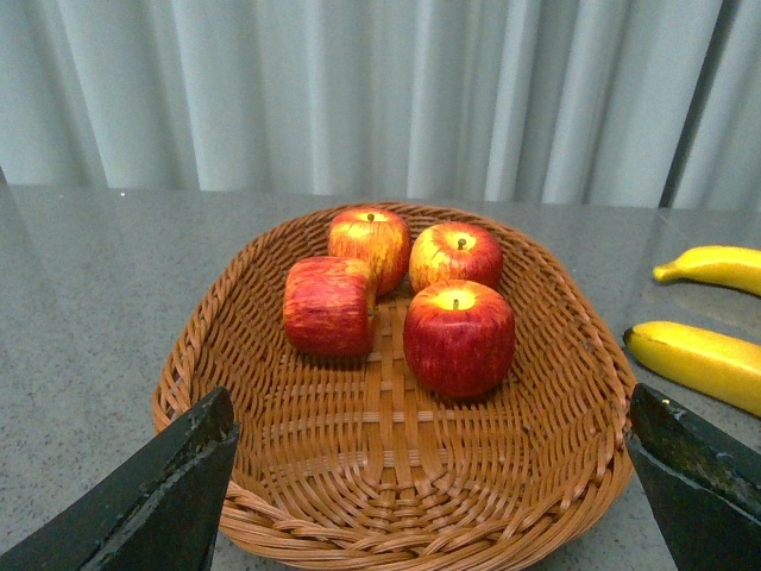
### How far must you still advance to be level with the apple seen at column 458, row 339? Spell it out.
five inches

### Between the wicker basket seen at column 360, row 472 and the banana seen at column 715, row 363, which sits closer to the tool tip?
the wicker basket

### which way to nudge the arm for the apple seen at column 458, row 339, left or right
right

